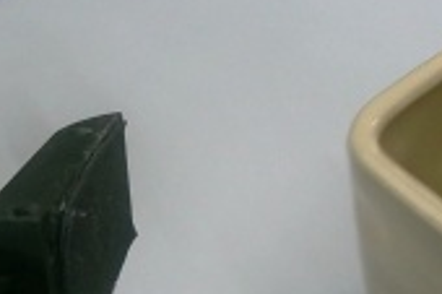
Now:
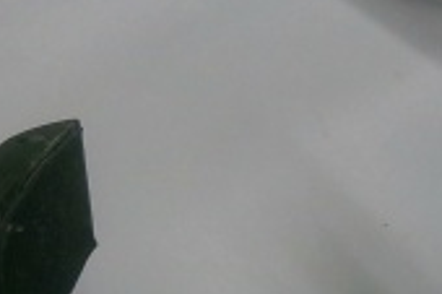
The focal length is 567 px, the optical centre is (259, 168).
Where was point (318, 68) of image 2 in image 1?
out of view
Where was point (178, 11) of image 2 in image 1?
out of view
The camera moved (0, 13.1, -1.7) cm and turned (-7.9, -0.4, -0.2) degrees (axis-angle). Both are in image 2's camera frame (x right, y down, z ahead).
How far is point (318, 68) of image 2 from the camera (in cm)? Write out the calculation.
Match in image 1: out of view, so can't triangulate
Estimated depth ≈ 20.8 cm
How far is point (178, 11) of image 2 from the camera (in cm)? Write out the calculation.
Match in image 1: out of view, so can't triangulate
Estimated depth ≈ 24.4 cm
